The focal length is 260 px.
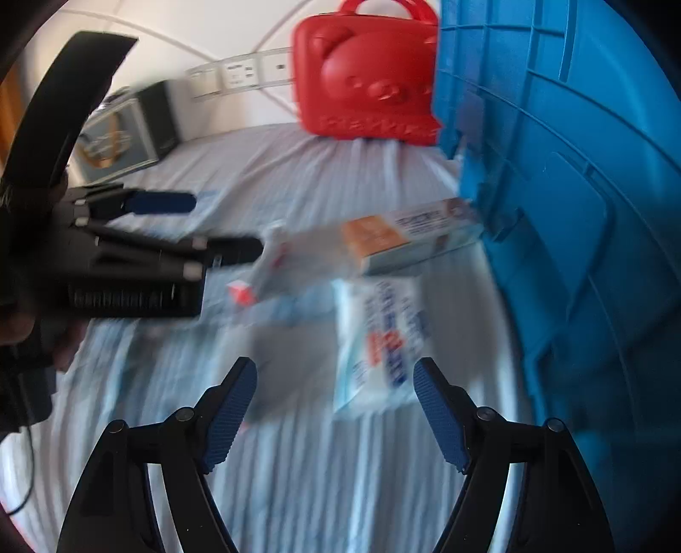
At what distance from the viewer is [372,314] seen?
0.177 m

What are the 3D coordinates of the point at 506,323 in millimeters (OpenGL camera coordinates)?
(143, -28, -185)

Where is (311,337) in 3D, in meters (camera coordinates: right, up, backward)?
(-0.017, -0.035, -0.190)

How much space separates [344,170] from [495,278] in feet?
0.778

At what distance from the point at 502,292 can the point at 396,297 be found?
10.8cm

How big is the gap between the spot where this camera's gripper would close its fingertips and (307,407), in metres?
0.054

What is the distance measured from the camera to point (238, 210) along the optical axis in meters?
0.286

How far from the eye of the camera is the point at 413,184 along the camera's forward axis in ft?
1.026

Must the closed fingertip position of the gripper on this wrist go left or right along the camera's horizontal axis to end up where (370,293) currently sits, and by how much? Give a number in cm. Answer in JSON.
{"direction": "right", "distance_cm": 2.4}

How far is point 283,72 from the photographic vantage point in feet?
1.236

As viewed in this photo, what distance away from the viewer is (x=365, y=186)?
12.18 inches

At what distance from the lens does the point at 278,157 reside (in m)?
0.364

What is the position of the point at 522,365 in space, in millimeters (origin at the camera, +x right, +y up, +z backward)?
(147, -60, -162)

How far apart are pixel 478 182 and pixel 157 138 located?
0.579 meters

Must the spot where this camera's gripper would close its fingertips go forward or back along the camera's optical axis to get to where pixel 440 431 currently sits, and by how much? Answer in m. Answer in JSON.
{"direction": "back", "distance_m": 0.055}

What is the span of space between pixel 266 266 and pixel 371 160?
24.9 centimetres

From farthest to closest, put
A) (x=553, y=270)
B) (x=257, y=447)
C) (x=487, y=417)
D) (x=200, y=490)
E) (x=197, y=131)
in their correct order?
(x=197, y=131)
(x=257, y=447)
(x=553, y=270)
(x=487, y=417)
(x=200, y=490)

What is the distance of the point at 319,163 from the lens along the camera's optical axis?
348mm

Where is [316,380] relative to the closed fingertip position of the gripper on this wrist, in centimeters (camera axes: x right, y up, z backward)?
(-1.4, -2.5, -4.1)

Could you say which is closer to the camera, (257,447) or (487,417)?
(487,417)

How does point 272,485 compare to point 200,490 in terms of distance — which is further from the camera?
point 272,485

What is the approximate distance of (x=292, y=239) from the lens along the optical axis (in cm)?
25.2

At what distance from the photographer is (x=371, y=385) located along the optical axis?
149 millimetres

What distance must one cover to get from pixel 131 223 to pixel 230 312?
0.259 meters

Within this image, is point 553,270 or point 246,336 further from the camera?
point 246,336

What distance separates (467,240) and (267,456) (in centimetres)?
25.0

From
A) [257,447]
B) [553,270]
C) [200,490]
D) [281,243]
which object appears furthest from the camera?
[281,243]
